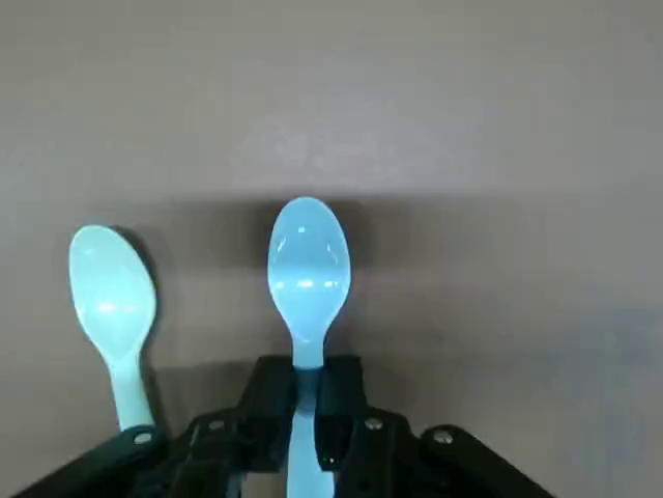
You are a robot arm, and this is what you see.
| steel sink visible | Nope. |
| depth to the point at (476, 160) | 157 millimeters. |
